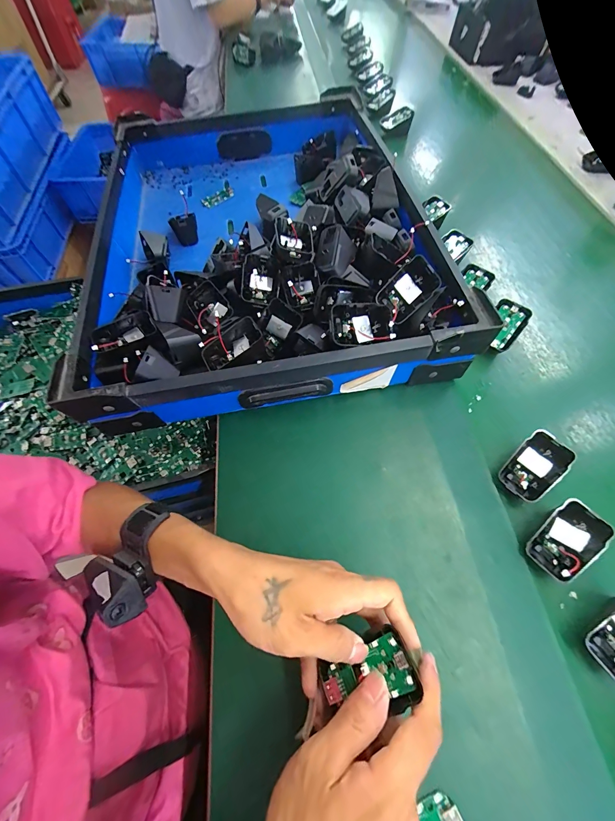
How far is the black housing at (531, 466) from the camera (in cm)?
32.6
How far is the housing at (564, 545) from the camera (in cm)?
29.4
